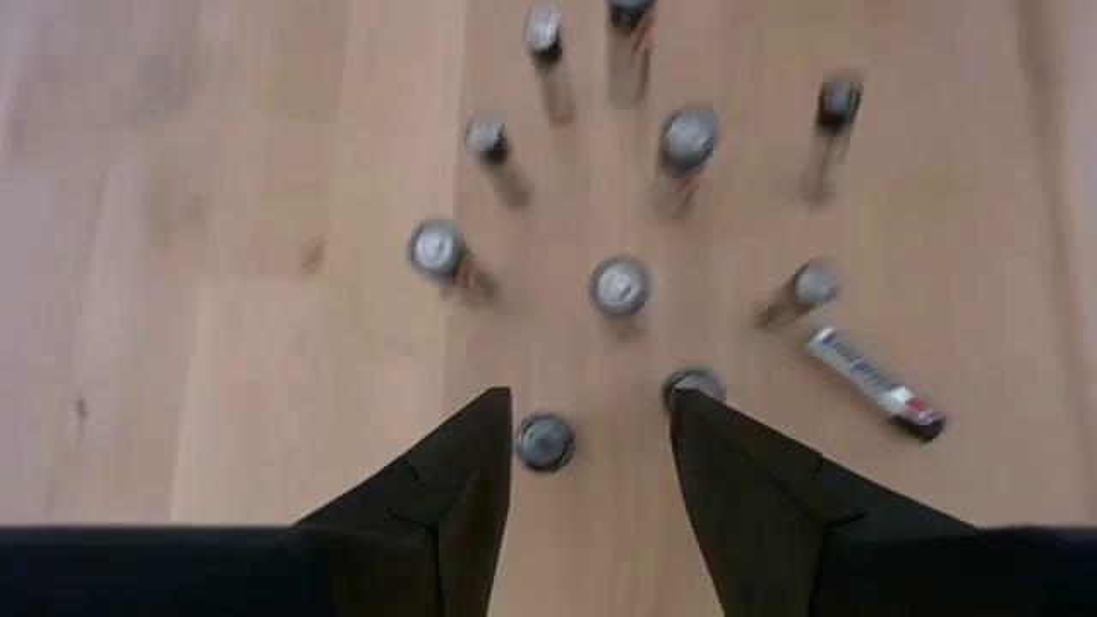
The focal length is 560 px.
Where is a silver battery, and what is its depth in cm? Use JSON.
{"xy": [691, 127], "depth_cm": 13.7}
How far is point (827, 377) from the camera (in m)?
0.170
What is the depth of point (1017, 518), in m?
0.158
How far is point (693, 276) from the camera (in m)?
0.181
